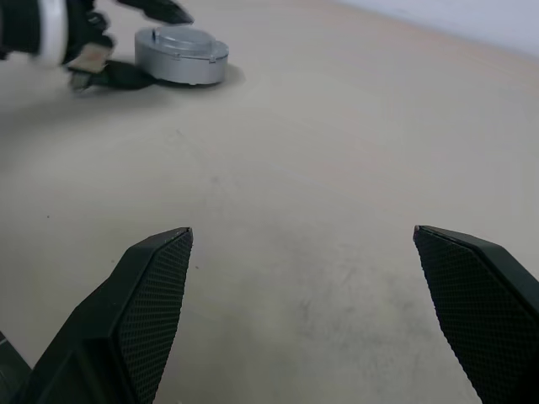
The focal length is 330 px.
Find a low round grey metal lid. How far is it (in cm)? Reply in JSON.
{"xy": [183, 55], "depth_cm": 29.9}
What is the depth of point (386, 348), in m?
0.15
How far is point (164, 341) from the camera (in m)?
0.08
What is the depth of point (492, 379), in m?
0.07
